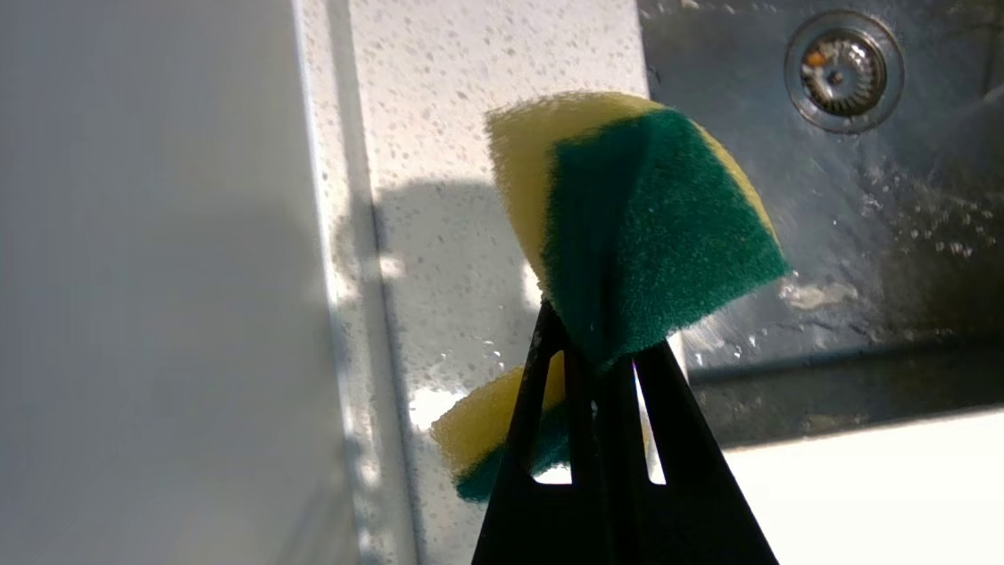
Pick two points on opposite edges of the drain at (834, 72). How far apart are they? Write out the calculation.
Actual size ≈ 12.0 cm
Opposite edges: (786, 72), (903, 72)
Apparent size = 903 − 786 = 117 px
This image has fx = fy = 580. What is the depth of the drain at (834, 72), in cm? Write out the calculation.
Depth = focal length × actual size / apparent size = 580 × 12.0 / 117 = 59.5 cm
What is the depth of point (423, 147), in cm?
30.5
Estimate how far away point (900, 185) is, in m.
0.56
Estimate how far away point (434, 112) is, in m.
0.30
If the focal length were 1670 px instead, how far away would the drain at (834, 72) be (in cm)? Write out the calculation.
Depth = focal length × actual size / apparent size = 1670 × 12.0 / 117 = 171.3 cm
